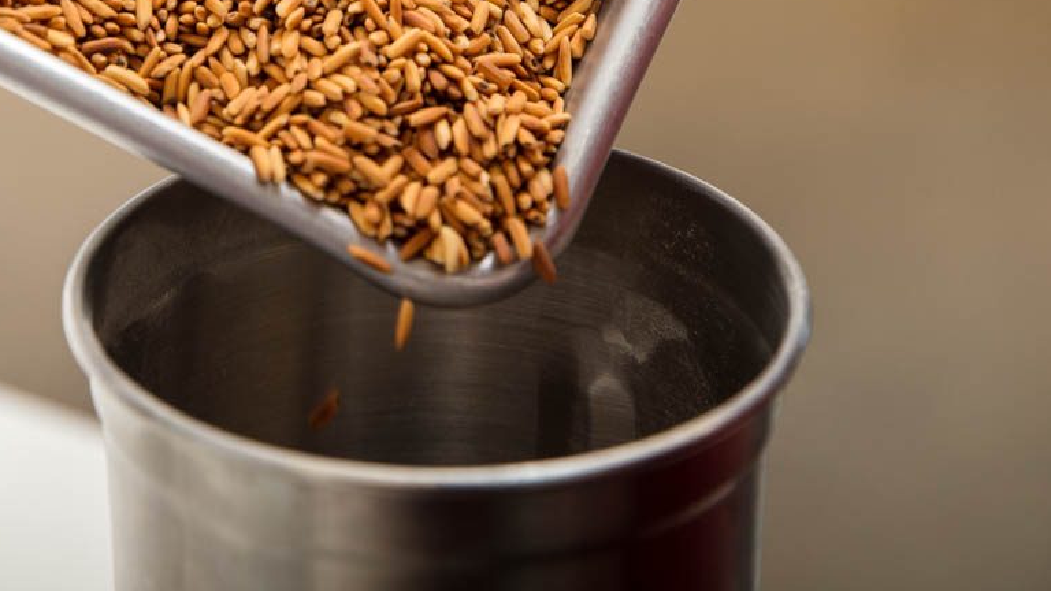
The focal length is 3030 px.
| depth to the grinder cup rim @ (452, 474) | 358 millimetres. |
| the grinder cup rim @ (452, 474) estimated length | 85 millimetres. |
